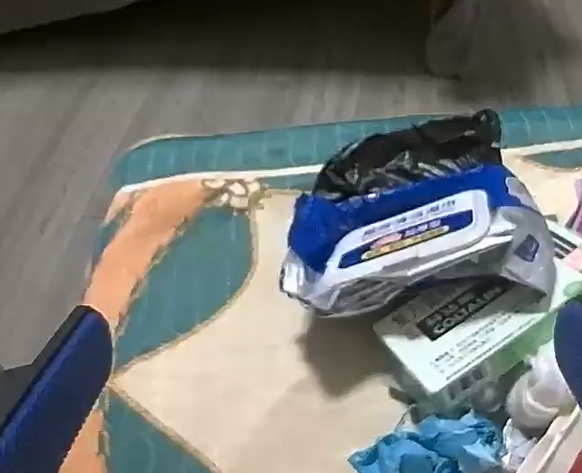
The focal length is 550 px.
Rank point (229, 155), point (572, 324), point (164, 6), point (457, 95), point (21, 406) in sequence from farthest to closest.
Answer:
point (164, 6) → point (457, 95) → point (229, 155) → point (572, 324) → point (21, 406)

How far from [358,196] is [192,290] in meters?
0.13

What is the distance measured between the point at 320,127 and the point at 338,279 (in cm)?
17.8

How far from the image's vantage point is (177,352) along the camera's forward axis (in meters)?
0.34

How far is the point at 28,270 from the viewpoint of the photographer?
2.290ft

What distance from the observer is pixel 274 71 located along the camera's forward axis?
88.9 cm

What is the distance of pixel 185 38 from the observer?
38.79 inches

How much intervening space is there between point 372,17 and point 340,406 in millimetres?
827

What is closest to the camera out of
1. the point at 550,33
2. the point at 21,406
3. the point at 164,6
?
the point at 21,406

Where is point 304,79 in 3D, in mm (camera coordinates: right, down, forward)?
(20, -251, 864)

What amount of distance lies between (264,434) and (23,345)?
45.5cm

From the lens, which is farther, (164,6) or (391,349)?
(164,6)

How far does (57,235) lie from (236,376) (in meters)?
0.51

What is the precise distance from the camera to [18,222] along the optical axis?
0.75 meters

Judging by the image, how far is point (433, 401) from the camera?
0.854 feet

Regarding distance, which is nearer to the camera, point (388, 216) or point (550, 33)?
point (388, 216)

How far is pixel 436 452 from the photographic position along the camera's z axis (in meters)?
0.24

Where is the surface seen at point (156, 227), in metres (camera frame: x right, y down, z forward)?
(-0.098, -0.005, 0.397)

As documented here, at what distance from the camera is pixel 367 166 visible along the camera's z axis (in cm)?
36.4

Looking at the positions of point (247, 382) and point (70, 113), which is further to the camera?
point (70, 113)

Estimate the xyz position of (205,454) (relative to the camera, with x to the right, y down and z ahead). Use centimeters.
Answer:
(-4.9, 12.5, 29.6)

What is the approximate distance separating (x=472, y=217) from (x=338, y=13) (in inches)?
31.88

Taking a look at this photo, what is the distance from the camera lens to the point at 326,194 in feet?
1.19
